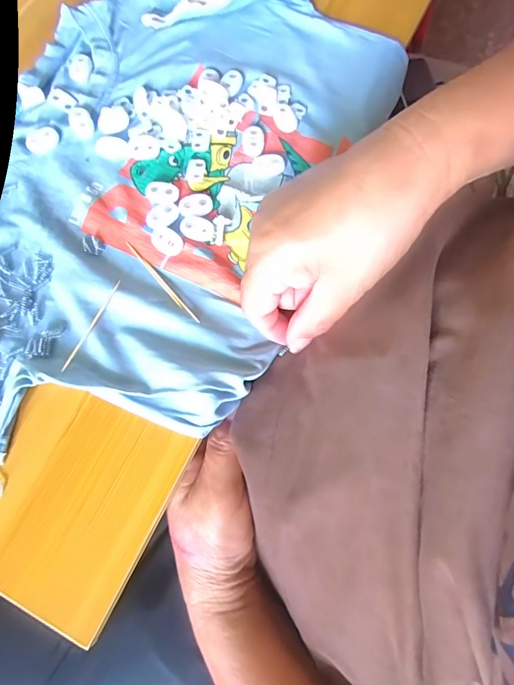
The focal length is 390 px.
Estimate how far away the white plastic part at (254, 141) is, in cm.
27.5
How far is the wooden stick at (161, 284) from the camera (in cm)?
24.7
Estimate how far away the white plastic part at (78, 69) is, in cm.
30.2
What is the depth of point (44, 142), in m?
0.274
